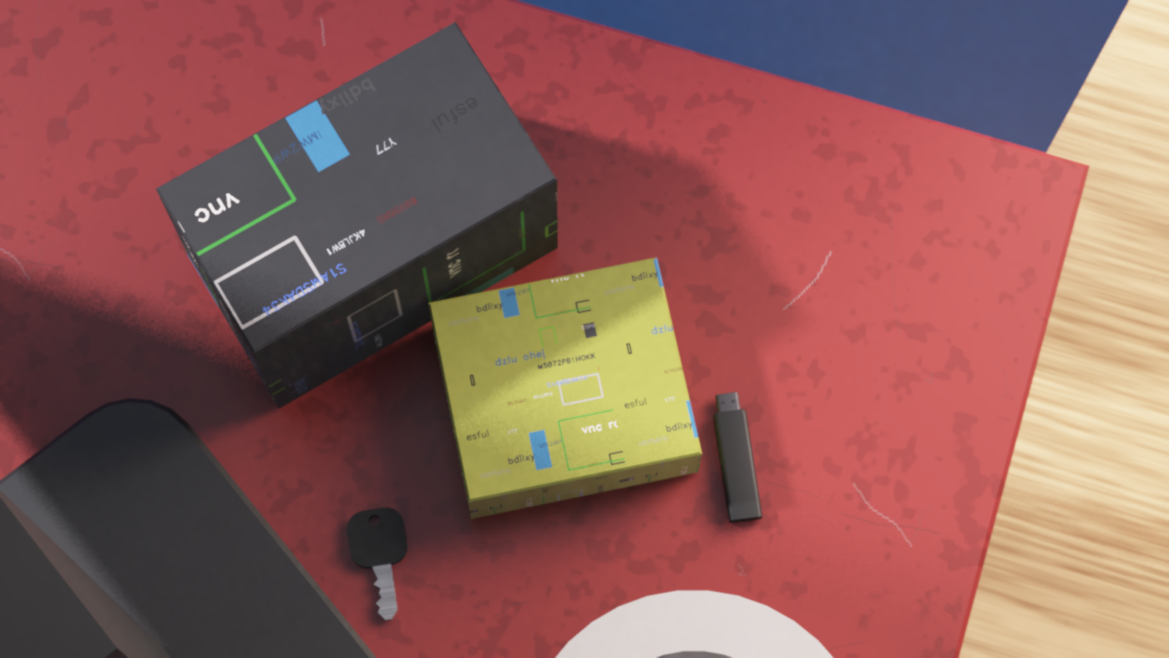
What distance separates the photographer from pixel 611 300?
0.854 metres

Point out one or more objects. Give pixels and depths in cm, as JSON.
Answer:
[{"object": "box", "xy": [564, 387], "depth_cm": 84.5}, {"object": "plug", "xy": [736, 459], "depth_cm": 86.2}]

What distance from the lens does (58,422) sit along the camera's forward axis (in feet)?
2.856

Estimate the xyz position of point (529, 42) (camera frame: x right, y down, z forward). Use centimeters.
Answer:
(-2.0, -10.7, 91.3)

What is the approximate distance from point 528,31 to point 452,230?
0.428 feet

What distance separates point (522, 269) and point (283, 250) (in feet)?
0.360

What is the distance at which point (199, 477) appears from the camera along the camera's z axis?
0.855 meters

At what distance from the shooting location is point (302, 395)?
2.868 feet

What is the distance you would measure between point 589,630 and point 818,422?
126 mm

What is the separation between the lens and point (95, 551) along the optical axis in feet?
2.781

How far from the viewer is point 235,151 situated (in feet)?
2.689

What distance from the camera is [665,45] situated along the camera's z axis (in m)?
0.913

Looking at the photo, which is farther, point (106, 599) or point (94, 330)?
point (94, 330)

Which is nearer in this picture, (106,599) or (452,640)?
(106,599)

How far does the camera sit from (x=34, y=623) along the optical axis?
22.42 inches

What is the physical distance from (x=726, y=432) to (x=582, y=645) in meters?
0.105

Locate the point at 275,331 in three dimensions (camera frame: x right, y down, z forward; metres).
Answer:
(-0.102, 0.001, 0.802)

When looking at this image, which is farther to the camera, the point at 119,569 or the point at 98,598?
the point at 119,569
